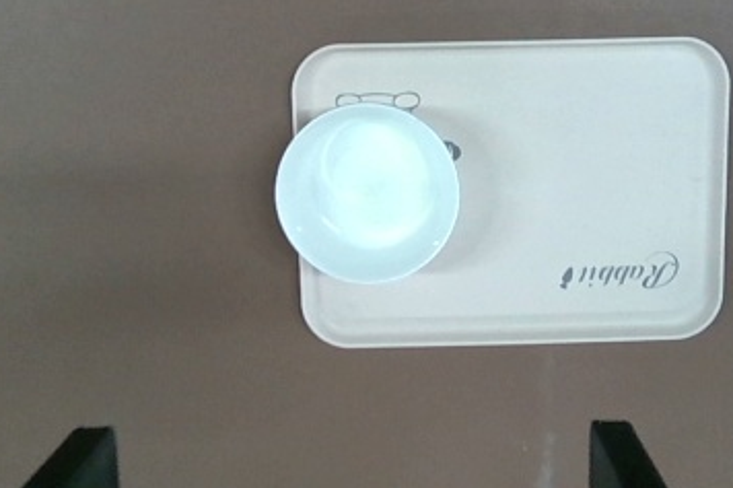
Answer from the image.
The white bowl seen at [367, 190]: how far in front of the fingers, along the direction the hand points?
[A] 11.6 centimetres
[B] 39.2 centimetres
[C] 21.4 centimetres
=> [B] 39.2 centimetres
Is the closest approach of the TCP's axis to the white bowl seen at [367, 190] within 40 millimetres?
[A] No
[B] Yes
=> [B] Yes
